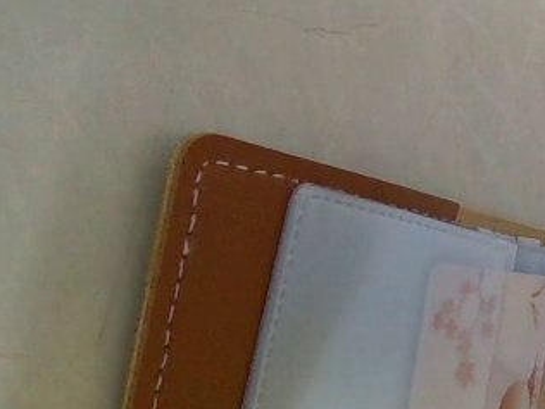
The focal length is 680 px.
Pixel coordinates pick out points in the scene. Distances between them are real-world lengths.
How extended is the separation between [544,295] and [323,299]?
0.206 feet

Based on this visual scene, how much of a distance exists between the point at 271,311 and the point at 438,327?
0.04 metres

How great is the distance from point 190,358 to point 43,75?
38 mm

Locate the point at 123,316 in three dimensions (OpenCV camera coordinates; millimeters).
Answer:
(-19, 15, 90)

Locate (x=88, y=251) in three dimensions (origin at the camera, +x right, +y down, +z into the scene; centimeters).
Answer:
(-2.2, 0.6, 8.6)

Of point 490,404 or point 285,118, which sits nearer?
point 285,118

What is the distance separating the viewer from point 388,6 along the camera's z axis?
4.56 inches

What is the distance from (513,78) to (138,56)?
86mm

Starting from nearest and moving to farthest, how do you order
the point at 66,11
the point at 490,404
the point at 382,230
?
the point at 66,11, the point at 382,230, the point at 490,404

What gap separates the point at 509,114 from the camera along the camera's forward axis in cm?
14.2

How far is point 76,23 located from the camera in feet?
0.28

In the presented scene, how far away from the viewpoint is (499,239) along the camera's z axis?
124 mm

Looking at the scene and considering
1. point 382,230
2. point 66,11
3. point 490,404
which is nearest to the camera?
point 66,11

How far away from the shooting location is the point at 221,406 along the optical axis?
0.09 meters

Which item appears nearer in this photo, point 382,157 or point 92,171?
point 92,171

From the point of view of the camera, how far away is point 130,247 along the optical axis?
9.0 centimetres

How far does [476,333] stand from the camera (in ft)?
0.40

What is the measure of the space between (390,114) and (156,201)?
0.154 ft

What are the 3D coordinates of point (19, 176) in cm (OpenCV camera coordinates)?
(-2.8, -0.3, 8.1)

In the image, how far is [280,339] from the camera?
9.5 centimetres

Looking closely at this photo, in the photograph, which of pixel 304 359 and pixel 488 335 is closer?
pixel 304 359

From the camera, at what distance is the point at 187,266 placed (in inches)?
3.46

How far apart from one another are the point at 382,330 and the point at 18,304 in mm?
52
